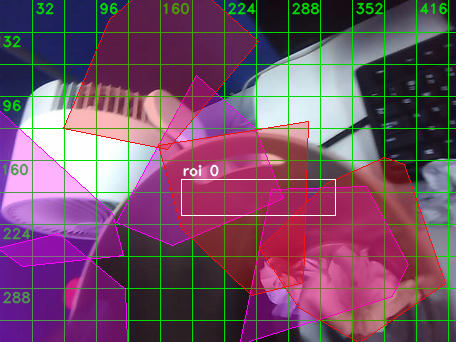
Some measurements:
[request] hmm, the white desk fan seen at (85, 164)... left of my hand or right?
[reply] left
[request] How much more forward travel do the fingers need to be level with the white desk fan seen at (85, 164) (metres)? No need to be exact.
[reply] 0.22
